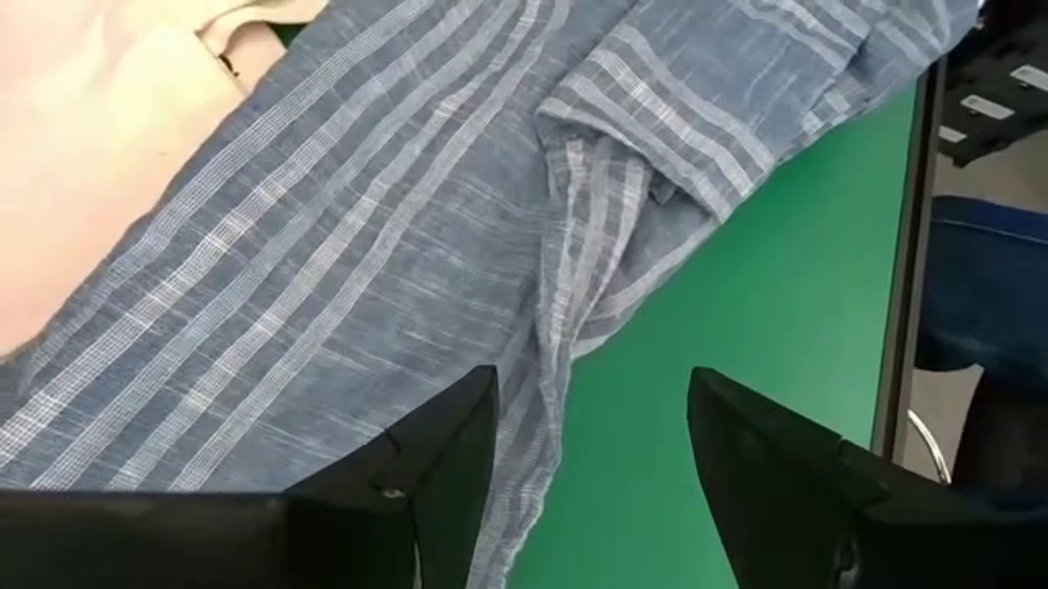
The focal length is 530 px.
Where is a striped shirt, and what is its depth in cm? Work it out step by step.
Pixel: (362, 246)
Edges: (276, 68), (604, 341)
Size in the image = sqrt((604 - 276)**2 + (341 - 68)**2) = 427 px
Actual size ~ 18.4 cm
Distance = focal length * actual size / size in the image = 530 * 18.4 / 427 = 22.8 cm
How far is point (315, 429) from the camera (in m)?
0.214
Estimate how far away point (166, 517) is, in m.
0.036
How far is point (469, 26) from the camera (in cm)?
25.2
